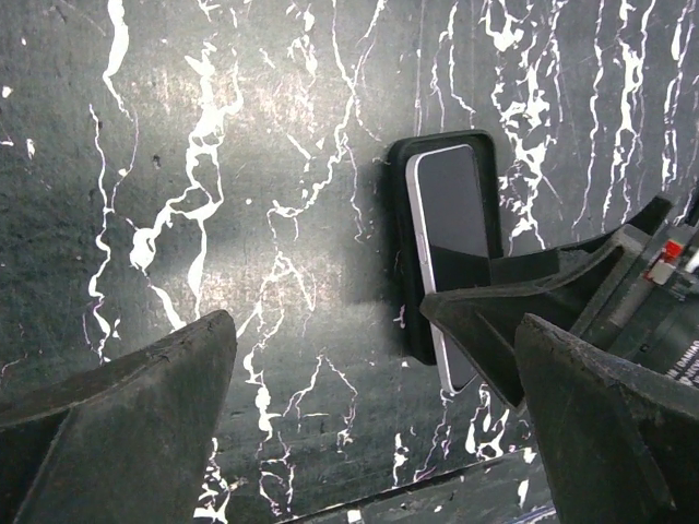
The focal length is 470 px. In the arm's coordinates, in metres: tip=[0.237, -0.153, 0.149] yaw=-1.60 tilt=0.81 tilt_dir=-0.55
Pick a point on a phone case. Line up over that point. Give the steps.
Phone case: pixel (419, 144)
Where the gripper would land: (266, 256)
Error right in the image ≈ 0.096 m
Error up in the image ≈ 0.063 m
Image right, in the arm's axes = (cos(yaw), sin(yaw)) = (cos(-1.60), sin(-1.60)) = (-0.029, -1.000)
Image up, in the arm's axes = (-sin(yaw), cos(yaw)) = (1.000, -0.029)
Move = error right × image right + error up × image up = 0.096 × (-0.029, -1.000) + 0.063 × (1.000, -0.029) = (0.060, -0.098) m
New position = tip + move = (0.237, -0.153) + (0.060, -0.098) = (0.297, -0.251) m
Distance to move = √(0.060² + (-0.098)²) = 0.115 m
Lined up to begin with (within 0.02 m)? 0.115 ≥ 0.02, so no
